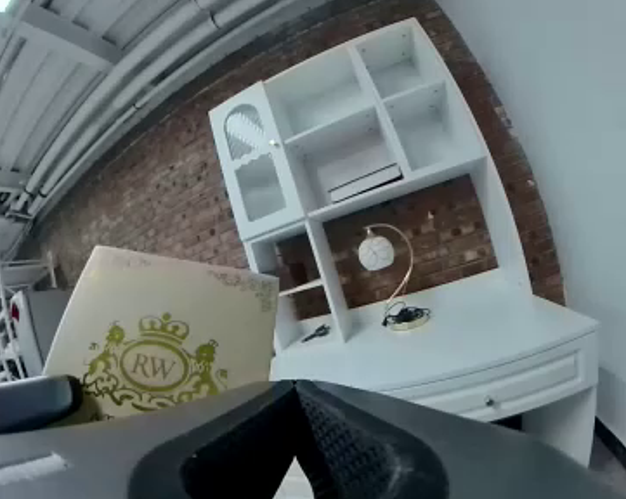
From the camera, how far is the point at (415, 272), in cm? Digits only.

119.1

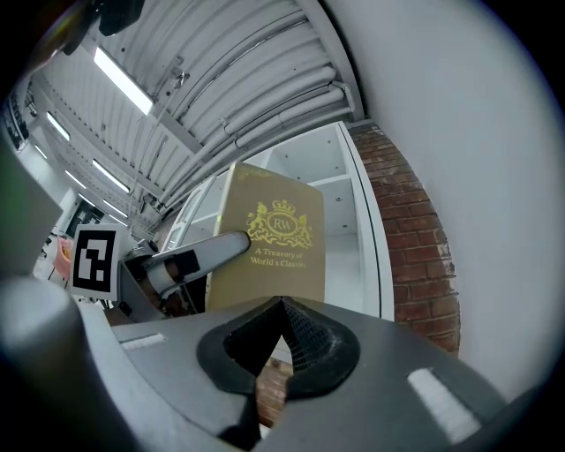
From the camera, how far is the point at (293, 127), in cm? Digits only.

98.7

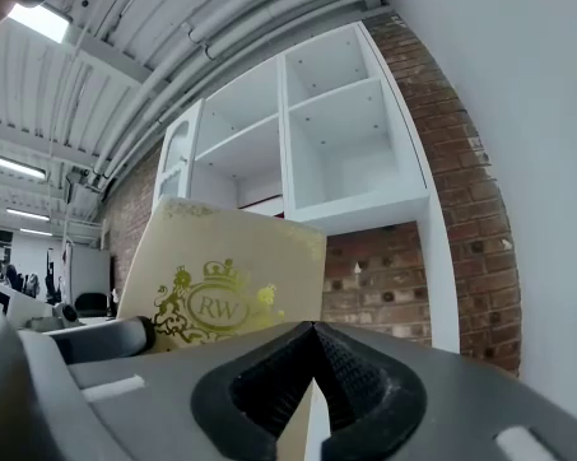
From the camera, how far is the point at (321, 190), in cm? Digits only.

61.5

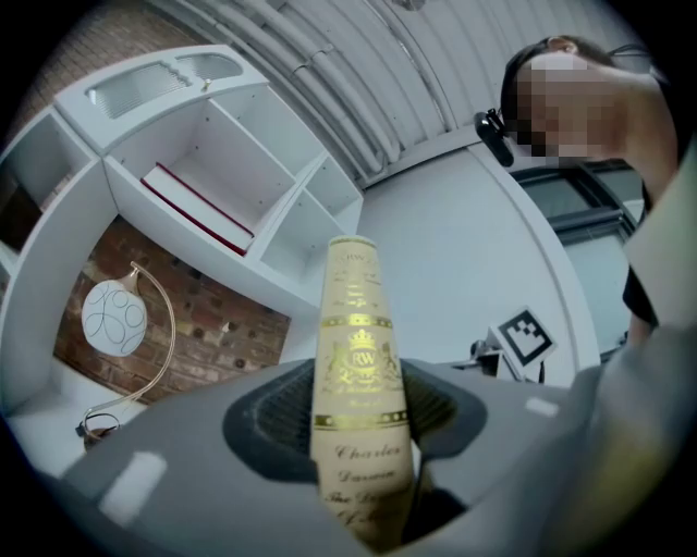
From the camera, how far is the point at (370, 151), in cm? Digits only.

110.8

